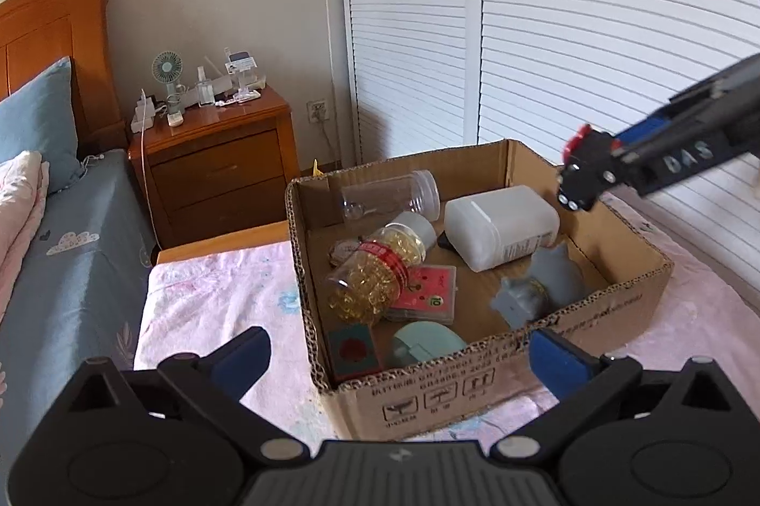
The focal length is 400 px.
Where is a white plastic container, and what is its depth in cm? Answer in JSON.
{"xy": [495, 227], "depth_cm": 30.9}
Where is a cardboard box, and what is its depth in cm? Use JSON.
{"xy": [391, 405], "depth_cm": 20.3}
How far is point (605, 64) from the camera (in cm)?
50.6
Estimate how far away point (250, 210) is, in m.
1.136
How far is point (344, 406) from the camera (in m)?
0.189
